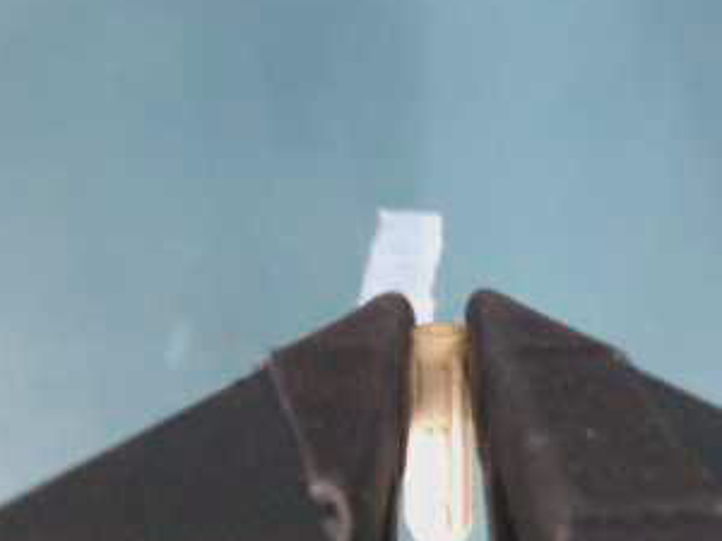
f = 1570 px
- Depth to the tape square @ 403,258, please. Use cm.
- About 22.0 centimeters.
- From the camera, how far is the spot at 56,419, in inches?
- About 9.2 inches.
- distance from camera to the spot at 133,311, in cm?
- About 22.6 centimeters.
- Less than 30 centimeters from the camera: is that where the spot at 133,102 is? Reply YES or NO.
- YES.
